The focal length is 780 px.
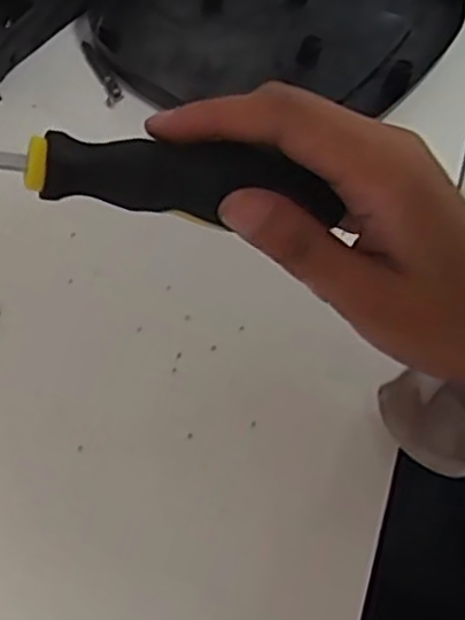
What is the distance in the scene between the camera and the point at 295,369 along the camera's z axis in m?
0.350

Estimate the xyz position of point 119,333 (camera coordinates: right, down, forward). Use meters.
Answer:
(-0.051, 0.010, 0.352)

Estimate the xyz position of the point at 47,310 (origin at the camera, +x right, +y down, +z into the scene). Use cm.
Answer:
(-8.5, 0.0, 35.1)

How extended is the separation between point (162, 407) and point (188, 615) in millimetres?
79

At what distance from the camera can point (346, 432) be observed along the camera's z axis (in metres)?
0.341

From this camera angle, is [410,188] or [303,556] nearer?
[410,188]

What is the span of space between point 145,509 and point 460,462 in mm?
125

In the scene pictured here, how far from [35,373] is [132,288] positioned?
0.060m

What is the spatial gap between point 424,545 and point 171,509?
0.232m

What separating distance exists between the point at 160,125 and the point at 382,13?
0.295 m

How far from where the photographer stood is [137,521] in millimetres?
323

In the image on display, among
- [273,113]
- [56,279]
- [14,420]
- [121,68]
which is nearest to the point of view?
[273,113]

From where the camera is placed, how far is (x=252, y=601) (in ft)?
1.051

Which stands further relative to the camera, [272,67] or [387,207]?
[272,67]

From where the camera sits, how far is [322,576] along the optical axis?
0.327m

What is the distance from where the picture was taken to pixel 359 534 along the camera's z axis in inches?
13.11

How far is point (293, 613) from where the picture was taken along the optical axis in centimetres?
32.1

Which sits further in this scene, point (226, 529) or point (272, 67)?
point (272, 67)

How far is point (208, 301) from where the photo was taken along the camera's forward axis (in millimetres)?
362

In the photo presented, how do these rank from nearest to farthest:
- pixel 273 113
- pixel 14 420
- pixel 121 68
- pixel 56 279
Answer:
pixel 273 113, pixel 14 420, pixel 56 279, pixel 121 68

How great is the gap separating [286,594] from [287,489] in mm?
38

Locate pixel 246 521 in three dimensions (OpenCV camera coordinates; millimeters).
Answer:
(4, 83, 330)

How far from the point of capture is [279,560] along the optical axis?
327 millimetres
